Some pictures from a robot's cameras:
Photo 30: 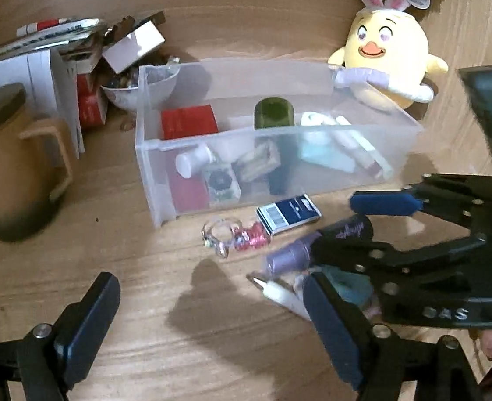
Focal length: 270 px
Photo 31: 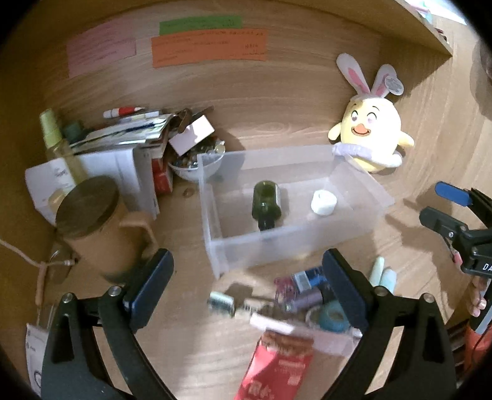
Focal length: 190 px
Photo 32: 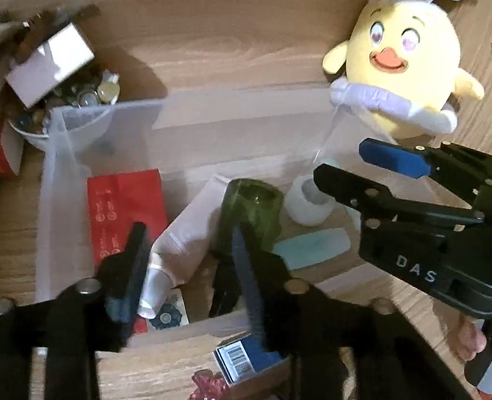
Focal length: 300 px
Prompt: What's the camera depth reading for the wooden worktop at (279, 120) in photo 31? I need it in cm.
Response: 39.9 centimeters

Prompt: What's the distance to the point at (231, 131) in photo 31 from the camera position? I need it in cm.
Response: 38.8 centimeters

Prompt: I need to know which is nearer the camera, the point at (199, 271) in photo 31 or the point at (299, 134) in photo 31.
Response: The point at (199, 271) in photo 31

